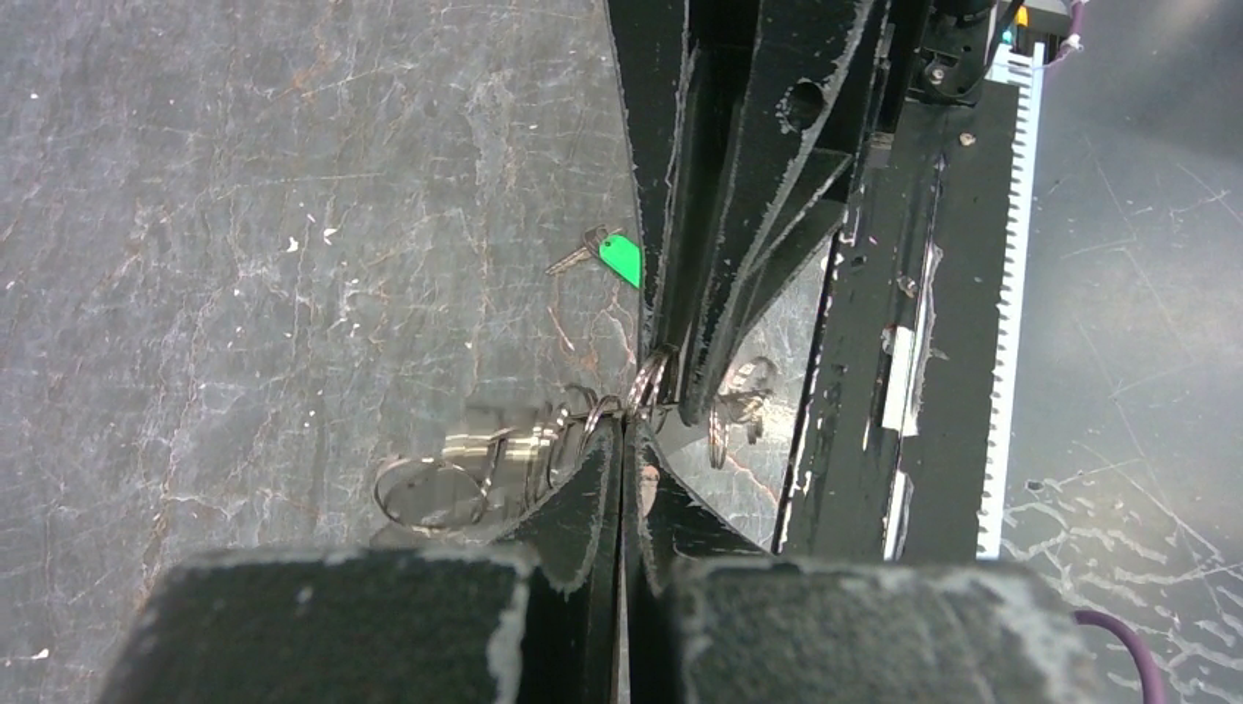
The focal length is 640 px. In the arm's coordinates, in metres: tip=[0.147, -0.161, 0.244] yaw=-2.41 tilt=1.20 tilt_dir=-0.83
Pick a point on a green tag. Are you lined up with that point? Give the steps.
Green tag: pixel (619, 250)
Spot straight below the gripper: (630, 512)
Gap right in the picture ≈ -0.006 m
Gap up in the picture ≈ 0.170 m
Picture right, in the arm's axes = (cos(yaw), sin(yaw)) = (cos(-2.41), sin(-2.41)) = (-0.744, -0.668)
Picture up, in the arm's axes = (-sin(yaw), cos(yaw)) = (0.668, -0.744)
Move = gap right * picture right + gap up * picture up = -0.006 * (-0.744, -0.668) + 0.170 * (0.668, -0.744) = (0.118, -0.122) m
Target = tip + move = (0.147, -0.161) + (0.118, -0.122) = (0.265, -0.283) m
Length of the move = sqrt(0.118^2 + (-0.122)^2) = 0.170 m
Lined up (within 0.02 m)? 0.170 >= 0.02, so no
